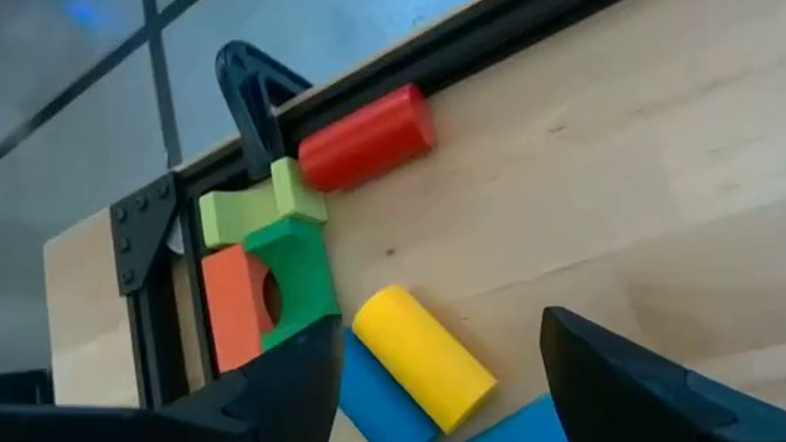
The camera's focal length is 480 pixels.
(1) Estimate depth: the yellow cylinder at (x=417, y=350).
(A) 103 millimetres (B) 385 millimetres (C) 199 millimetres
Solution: C
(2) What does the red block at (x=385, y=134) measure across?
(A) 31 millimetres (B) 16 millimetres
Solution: A
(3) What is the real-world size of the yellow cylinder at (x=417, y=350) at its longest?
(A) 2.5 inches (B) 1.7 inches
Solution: A
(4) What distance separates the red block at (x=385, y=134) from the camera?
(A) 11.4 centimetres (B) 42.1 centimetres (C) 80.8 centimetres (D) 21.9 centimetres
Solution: D
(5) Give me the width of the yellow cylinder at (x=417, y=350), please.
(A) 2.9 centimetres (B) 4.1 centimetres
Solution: A
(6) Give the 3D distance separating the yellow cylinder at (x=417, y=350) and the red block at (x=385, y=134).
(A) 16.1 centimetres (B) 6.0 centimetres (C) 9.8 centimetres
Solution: C
